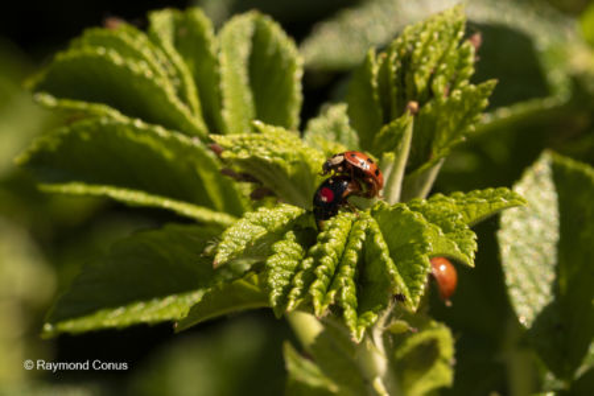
> Which is farther away in this picture, the ladybug at x=357, y=170 or the green leaf at x=132, y=163?
The green leaf is further.
> Next, the distance between the black ladybug at x=333, y=196 and the green leaf at x=132, y=163.
Around 0.038 meters, point to point.
> Depth estimate for the black ladybug at x=333, y=196, please.
That's 0.126 meters.
